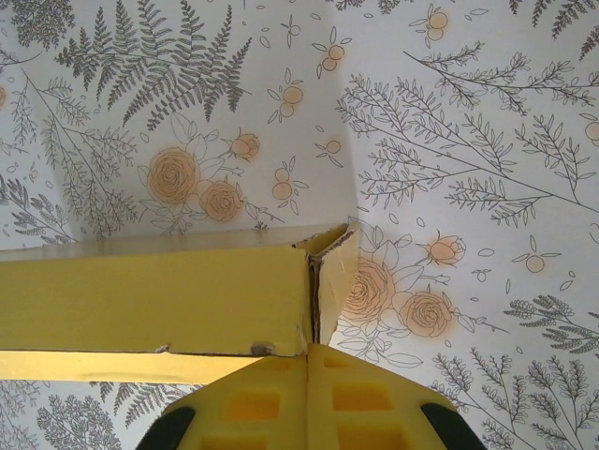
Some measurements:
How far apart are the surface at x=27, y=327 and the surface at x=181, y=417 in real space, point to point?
6.3 centimeters
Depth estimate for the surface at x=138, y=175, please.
26.0 centimeters
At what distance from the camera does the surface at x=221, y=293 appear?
9.0 centimeters
